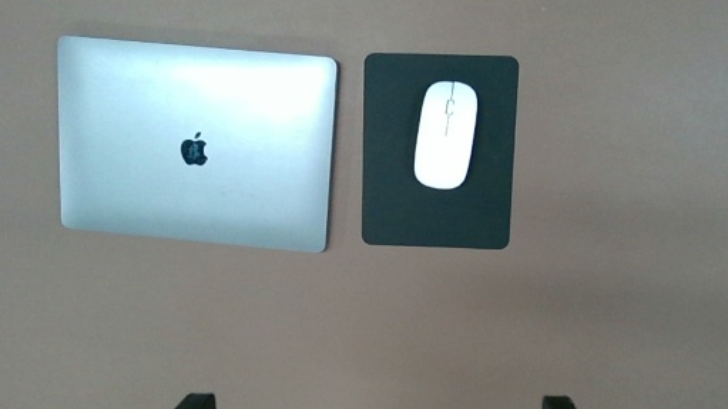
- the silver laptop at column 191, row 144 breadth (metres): 0.210
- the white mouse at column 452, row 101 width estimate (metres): 0.059
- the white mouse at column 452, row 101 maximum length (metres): 0.114
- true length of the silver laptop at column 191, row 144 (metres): 0.305
